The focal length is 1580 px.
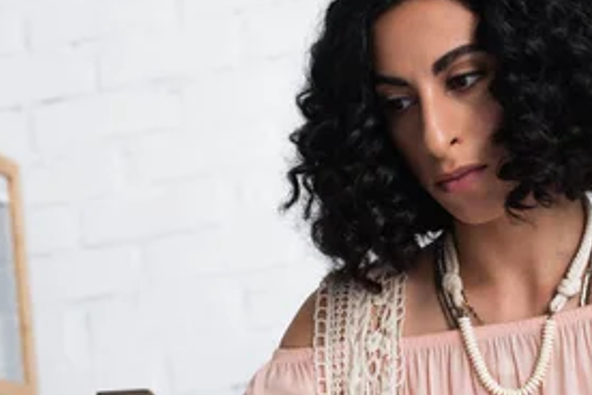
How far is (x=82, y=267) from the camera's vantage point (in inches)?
109

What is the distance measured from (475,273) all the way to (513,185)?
14 cm

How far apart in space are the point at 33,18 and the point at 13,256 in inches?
17.1

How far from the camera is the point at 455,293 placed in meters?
1.80

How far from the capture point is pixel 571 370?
1698mm

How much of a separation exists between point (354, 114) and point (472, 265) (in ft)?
0.73

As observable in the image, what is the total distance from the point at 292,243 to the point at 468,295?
2.83ft

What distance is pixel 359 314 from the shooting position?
1.82 metres

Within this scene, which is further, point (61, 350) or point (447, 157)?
point (61, 350)

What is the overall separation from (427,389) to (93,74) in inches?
49.0

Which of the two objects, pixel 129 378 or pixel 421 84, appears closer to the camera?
pixel 421 84

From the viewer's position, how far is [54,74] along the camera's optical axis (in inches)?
112

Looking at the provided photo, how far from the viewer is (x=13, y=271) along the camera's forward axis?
2802 mm

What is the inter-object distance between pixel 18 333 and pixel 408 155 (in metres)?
1.24

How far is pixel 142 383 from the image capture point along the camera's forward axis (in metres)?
2.69

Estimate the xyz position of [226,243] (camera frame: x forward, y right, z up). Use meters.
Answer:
(2.67, -0.12, -0.08)

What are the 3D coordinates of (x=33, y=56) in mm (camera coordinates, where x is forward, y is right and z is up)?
(2856, -465, 249)

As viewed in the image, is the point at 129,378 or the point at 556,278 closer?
the point at 556,278

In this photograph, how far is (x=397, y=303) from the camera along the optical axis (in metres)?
1.83

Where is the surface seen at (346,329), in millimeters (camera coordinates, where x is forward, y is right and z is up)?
(1812, 58, -152)

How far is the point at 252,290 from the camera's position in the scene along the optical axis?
8.67 feet
